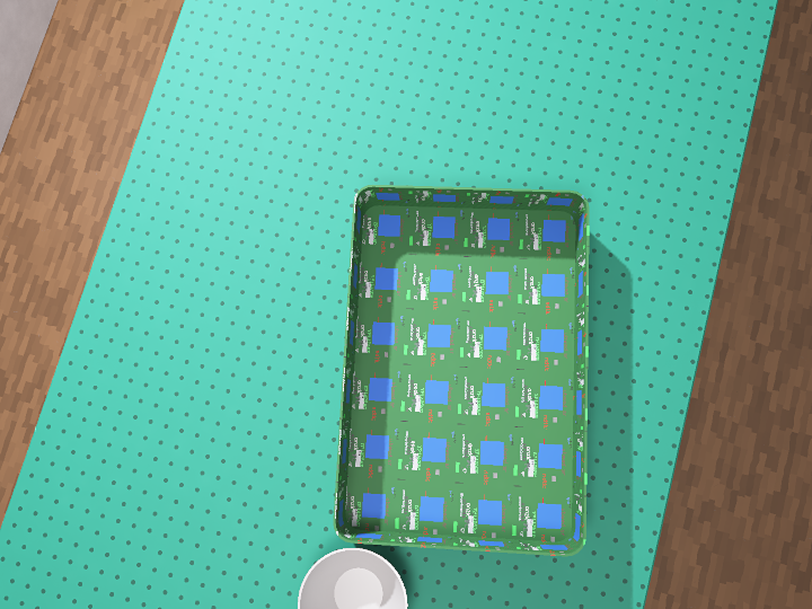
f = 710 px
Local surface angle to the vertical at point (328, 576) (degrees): 34 deg
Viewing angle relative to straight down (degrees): 10 deg
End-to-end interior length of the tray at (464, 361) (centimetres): 30.0 cm
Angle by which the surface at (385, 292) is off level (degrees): 0 deg
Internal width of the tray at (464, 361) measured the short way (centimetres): 20.1 cm
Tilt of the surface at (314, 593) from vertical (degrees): 30 deg
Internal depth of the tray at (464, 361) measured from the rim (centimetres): 5.5 cm
